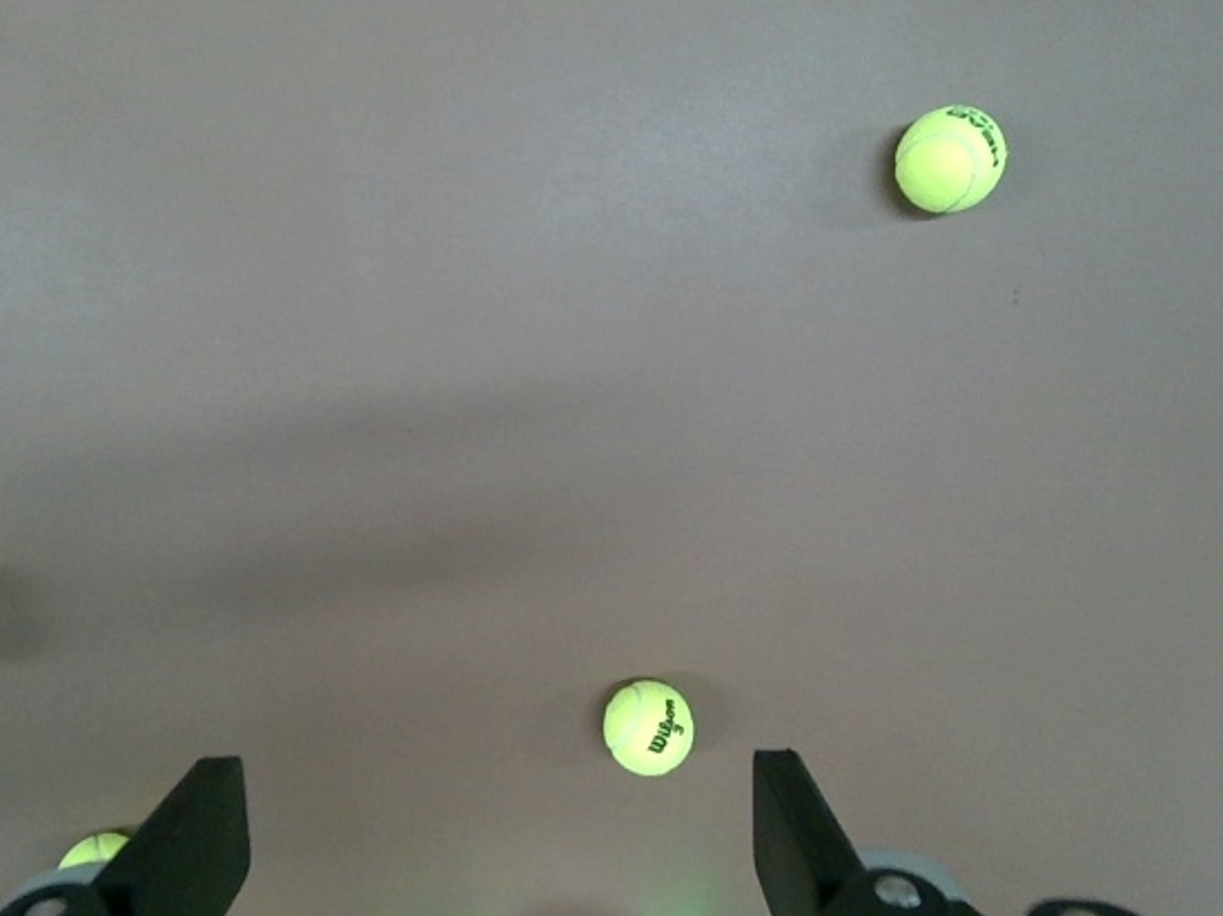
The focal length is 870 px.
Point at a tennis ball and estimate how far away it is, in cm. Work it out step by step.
Location: (950, 159)
Endpoints: (927, 113), (972, 203)
Apparent size = √((972 − 927)² + (203 − 113)²) = 101 px
Real size ≈ 6.5 cm
Distance from the camera = focal length × real size / apparent size = 870 × 6.5 / 101 = 56.0 cm
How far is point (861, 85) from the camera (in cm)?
58.3
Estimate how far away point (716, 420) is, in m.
0.638
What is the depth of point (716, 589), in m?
0.668
